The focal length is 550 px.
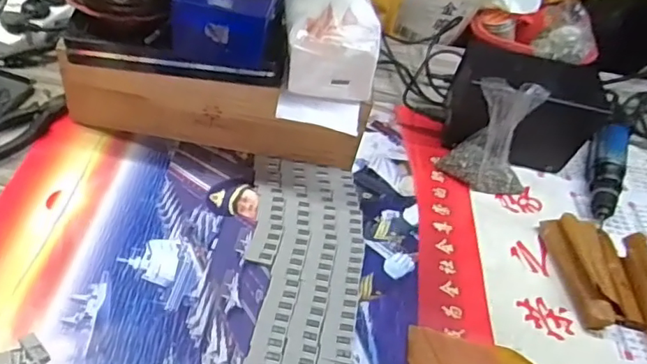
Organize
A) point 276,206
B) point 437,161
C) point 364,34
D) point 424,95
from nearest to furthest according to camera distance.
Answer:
1. point 364,34
2. point 276,206
3. point 437,161
4. point 424,95

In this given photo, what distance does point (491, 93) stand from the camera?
0.648 meters

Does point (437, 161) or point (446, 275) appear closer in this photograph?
point (446, 275)

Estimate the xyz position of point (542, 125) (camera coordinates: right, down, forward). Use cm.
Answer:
(25.5, -6.5, 67.9)

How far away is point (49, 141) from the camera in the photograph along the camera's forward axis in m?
0.598

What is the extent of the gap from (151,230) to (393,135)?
343 mm

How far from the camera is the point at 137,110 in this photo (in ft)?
2.021

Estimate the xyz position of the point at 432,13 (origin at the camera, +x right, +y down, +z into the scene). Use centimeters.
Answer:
(16.3, -25.6, 87.2)

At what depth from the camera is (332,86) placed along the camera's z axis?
57.0 centimetres

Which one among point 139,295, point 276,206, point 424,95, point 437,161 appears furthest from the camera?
point 424,95

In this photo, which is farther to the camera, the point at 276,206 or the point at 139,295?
the point at 276,206

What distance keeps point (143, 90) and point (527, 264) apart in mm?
458

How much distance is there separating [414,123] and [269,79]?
0.245m

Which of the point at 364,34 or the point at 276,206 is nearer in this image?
the point at 364,34

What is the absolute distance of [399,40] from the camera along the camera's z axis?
0.922m

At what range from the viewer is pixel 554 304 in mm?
577

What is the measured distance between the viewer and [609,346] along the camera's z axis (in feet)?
1.805

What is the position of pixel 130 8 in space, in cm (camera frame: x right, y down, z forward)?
(-18.8, -16.9, 52.4)

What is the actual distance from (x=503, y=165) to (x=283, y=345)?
1.186 feet

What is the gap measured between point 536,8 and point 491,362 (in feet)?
2.151

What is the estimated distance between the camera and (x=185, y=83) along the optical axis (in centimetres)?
58.9

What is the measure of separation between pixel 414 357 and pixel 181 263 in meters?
0.233

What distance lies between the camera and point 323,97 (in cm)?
58.5
